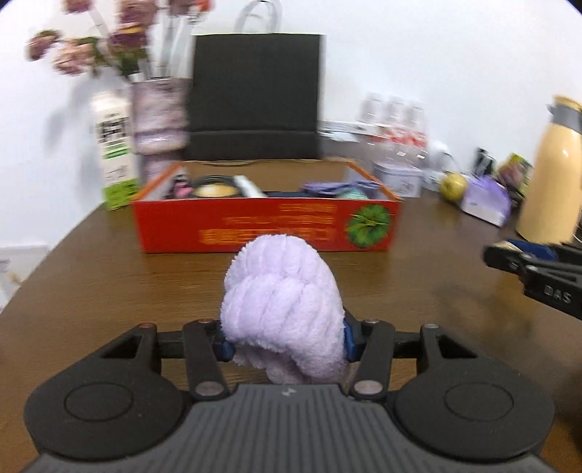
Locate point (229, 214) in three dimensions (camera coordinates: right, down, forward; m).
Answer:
(-0.067, -0.031, 0.296)

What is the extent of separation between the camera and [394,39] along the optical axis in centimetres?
50.2

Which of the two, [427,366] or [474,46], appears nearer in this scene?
[427,366]

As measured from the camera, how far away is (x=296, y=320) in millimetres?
98

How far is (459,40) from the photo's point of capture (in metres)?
0.496

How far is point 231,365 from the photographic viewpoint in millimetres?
184

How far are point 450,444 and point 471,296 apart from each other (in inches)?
11.19

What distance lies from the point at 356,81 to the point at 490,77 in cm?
48.5

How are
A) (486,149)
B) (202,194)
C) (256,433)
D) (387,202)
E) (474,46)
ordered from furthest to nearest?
(486,149) → (474,46) → (202,194) → (387,202) → (256,433)

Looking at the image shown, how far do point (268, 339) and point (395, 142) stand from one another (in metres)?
0.619

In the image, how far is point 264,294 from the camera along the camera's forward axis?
103 millimetres

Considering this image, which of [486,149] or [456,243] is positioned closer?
[456,243]

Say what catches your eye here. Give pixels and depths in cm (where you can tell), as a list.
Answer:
- red cardboard box (267, 227)
- bunched lilac towel (284, 309): 9.9 cm
- wooden table (109, 291): 24.4 cm

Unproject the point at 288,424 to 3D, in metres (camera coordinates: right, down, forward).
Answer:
(0.000, 0.038, 0.048)

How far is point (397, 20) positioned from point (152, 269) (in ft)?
2.491

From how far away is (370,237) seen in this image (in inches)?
12.84

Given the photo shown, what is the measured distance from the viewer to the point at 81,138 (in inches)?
19.74

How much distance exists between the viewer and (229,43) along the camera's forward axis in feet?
1.298
